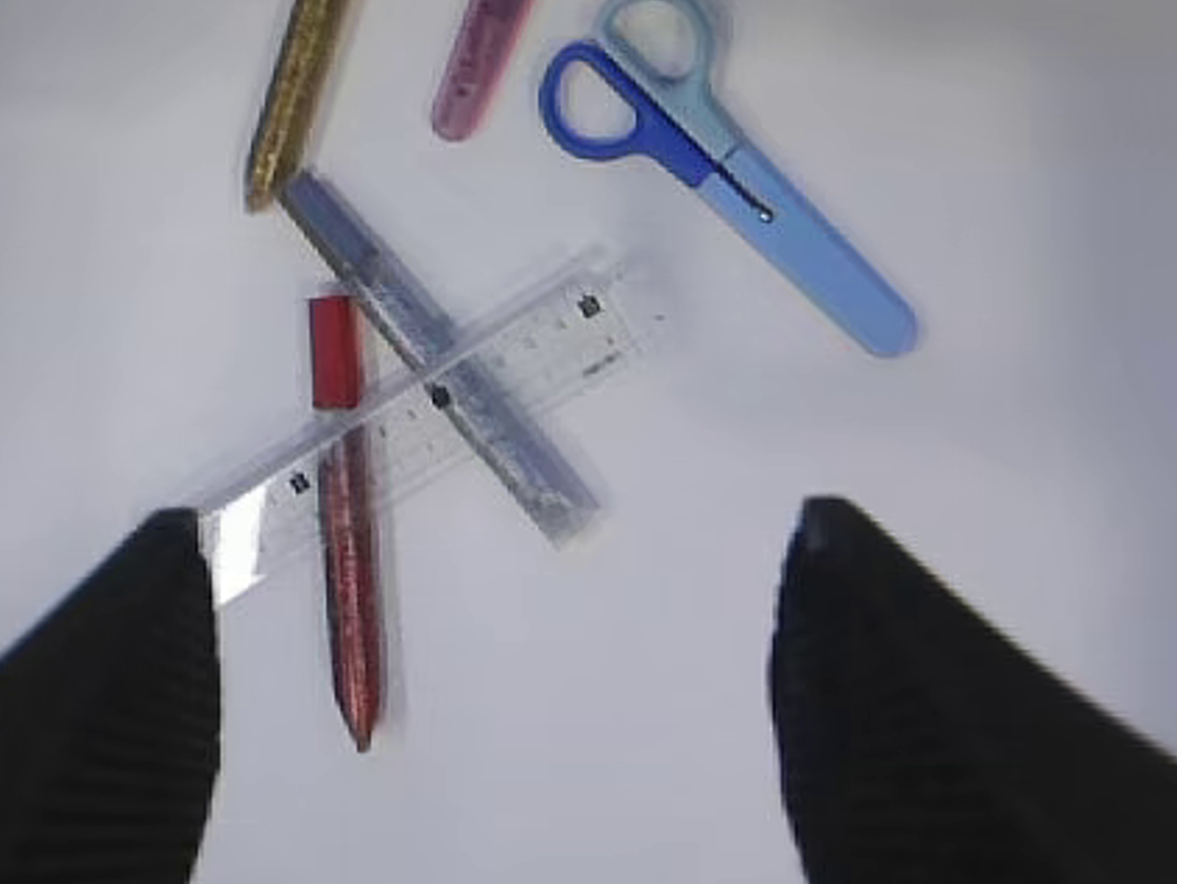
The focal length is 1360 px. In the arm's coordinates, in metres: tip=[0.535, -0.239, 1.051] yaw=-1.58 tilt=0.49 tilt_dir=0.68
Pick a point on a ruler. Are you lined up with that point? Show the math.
Ruler: pixel (442, 405)
Where the gripper would land: (777, 293)
Offset right in the picture: about -0.091 m
Offset up in the picture: about -0.032 m
Picture right, in the arm's axes = (cos(yaw), sin(yaw)) = (cos(-1.58), sin(-1.58)) = (-0.009, -1.000)
Picture up, in the arm's axes = (-sin(yaw), cos(yaw)) = (1.000, -0.009)
Move = offset right * picture right + offset up * picture up = -0.091 * (-0.009, -1.000) + (-0.032) * (1.000, -0.009) = (-0.031, 0.091) m
Target = tip + move = (0.535, -0.239) + (-0.031, 0.091) = (0.504, -0.148) m
Length of the move = sqrt((-0.031)^2 + 0.091^2) = 0.096 m
Lined up (within 0.02 m)? 0.096 >= 0.02, so no
